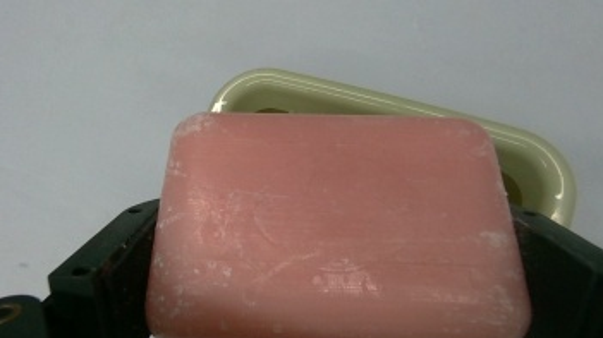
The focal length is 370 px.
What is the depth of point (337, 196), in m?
0.076
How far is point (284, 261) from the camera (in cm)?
7.1
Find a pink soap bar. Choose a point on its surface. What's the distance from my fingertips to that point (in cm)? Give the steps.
Where the fingertips would meet: at (324, 227), depth ≈ 11.2 cm
Pink soap bar: at (337, 246), depth ≈ 7.2 cm
Forward = object depth - fingertip depth = 7.2 - 11.2 = -4.0 cm
Right of the fingertips ≈ -0.1 cm
Down from the fingertips ≈ 0.1 cm
Total distance = √(forward² + right² + down²) = √((-4.0)² + (-0.1)² + 0.1²) = 4.0 cm
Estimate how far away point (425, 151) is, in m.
0.081
